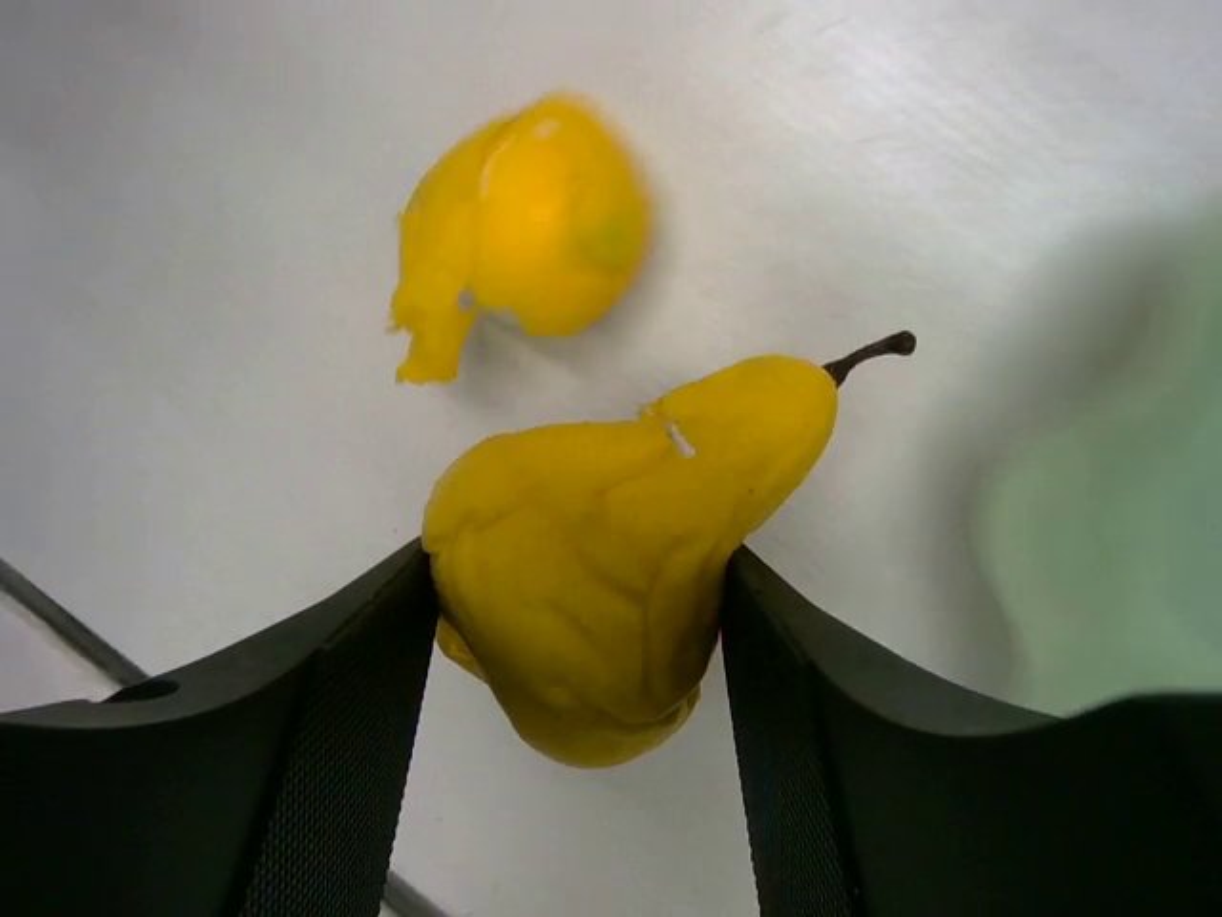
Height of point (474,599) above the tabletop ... 141 millimeters
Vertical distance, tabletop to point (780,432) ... 112 millimeters
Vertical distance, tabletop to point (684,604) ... 131 millimeters
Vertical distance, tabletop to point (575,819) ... 0 millimeters
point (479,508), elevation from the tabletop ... 138 millimeters
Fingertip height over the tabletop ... 113 millimeters
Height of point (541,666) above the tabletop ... 141 millimeters
